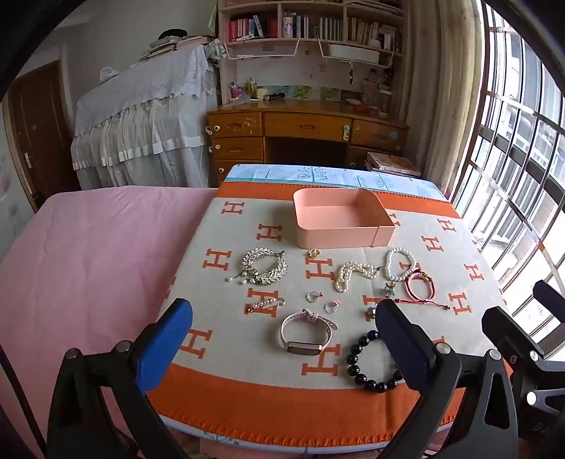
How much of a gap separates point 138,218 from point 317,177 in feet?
2.012

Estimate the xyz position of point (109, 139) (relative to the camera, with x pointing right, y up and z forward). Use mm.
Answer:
(-1271, 742, 1099)

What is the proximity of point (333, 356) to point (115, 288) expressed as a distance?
54.9 centimetres

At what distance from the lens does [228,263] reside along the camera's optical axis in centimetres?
35.4

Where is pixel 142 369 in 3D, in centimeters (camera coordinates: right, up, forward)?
(-5.0, -4.7, 5.6)

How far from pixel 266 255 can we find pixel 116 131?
1572 millimetres

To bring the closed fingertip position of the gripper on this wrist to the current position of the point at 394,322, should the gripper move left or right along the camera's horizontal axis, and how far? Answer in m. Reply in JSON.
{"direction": "right", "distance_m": 0.052}

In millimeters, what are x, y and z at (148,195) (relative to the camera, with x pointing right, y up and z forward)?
(-540, 181, 755)

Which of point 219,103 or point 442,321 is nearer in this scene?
point 442,321

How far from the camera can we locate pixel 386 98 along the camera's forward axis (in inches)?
40.13

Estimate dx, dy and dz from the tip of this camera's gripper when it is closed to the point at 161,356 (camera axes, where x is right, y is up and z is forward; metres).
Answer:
(-0.050, -0.014, -0.059)

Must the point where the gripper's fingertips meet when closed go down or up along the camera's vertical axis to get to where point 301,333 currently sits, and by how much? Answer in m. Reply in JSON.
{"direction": "down", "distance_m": 0.089}

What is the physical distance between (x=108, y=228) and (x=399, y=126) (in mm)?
1460

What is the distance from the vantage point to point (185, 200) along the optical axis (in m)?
0.710

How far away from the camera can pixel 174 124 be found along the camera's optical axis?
3.434 feet

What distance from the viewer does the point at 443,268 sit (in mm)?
330

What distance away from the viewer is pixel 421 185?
0.562m

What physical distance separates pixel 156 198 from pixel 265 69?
1271 millimetres

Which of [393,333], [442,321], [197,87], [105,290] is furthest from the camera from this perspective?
[197,87]

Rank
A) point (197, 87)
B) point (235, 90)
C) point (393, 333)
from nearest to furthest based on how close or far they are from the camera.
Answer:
point (393, 333) < point (197, 87) < point (235, 90)

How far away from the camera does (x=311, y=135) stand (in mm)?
1104

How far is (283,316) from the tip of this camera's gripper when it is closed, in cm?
17.1

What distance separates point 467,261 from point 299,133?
1.045 metres

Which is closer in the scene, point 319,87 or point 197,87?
point 197,87

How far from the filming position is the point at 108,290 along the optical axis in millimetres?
435

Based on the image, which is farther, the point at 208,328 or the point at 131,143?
the point at 131,143

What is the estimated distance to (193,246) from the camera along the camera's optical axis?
38.2 cm
